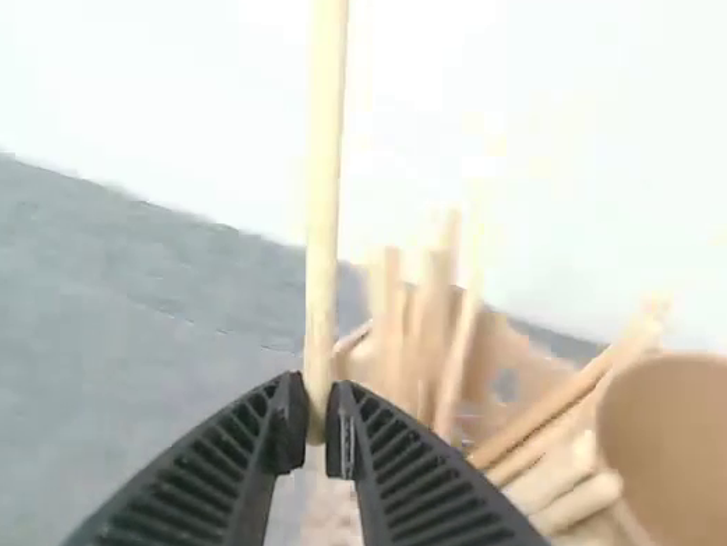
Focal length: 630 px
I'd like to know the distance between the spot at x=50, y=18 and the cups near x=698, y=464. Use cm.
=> Around 48 centimetres, point to point.
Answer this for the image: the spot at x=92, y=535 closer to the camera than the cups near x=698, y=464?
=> Yep
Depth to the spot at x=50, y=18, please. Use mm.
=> Roughly 450 millimetres.
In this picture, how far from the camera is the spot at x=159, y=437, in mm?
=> That's 329 millimetres.
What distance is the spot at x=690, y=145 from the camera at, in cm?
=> Depth: 38 centimetres.
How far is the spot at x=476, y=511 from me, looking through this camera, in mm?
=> It's roughly 88 millimetres from the lens.
